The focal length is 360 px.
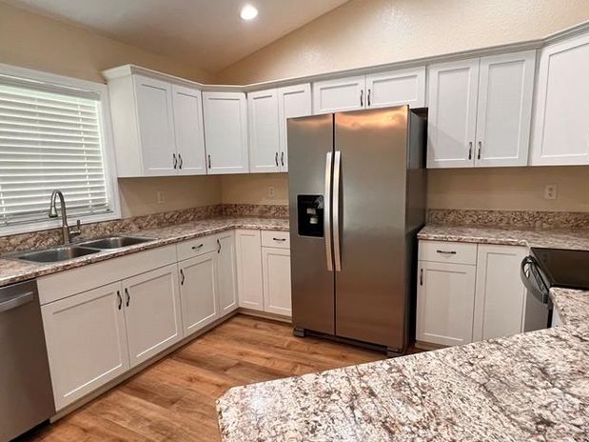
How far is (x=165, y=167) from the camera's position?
314cm

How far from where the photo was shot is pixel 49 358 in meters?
2.01

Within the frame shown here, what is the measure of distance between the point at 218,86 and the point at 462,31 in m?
2.17

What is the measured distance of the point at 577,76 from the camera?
2325 mm

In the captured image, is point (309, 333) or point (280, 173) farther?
point (280, 173)

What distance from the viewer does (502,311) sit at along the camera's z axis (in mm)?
2486

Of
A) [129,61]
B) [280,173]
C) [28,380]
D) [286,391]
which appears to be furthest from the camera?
[280,173]

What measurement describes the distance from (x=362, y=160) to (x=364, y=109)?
1.29 ft

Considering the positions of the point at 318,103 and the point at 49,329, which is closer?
the point at 49,329

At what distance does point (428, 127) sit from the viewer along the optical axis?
2852 mm

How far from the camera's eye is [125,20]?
280 cm

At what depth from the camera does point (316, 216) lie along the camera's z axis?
2.92m

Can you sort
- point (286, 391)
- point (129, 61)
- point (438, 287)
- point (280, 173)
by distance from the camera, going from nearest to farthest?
1. point (286, 391)
2. point (438, 287)
3. point (129, 61)
4. point (280, 173)

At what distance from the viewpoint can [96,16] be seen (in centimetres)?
268

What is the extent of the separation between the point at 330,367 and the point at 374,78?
2309mm

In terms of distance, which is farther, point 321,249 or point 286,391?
point 321,249

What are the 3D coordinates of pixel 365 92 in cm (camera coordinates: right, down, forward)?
(59, -105, 304)

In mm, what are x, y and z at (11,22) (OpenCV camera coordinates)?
(-1853, -1295, 2376)

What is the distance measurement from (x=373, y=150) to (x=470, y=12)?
4.62ft

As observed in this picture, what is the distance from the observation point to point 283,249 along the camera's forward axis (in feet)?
10.9

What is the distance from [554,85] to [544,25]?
0.57m

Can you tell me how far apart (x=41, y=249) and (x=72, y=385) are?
3.24ft

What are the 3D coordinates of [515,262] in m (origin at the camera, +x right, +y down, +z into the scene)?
(1.45, 0.28, 2.41)
